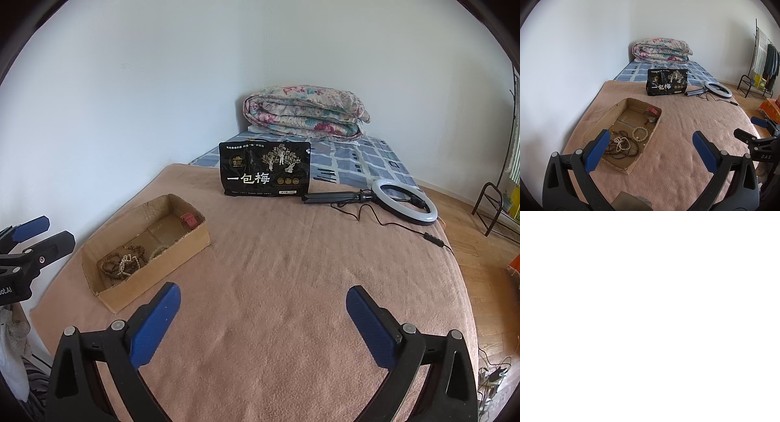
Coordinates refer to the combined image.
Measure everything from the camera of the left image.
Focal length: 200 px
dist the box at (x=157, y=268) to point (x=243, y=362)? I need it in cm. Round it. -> About 21 centimeters, straight-line.
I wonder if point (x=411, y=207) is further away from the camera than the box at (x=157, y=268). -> yes
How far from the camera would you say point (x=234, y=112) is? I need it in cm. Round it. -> Point (x=234, y=112) sits about 106 centimeters away.
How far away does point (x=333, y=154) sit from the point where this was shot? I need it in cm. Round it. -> Estimated at 87 centimeters.
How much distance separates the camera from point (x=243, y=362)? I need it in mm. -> Roughly 223 millimeters from the viewpoint.
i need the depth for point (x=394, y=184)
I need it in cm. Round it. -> It's about 60 centimeters away.
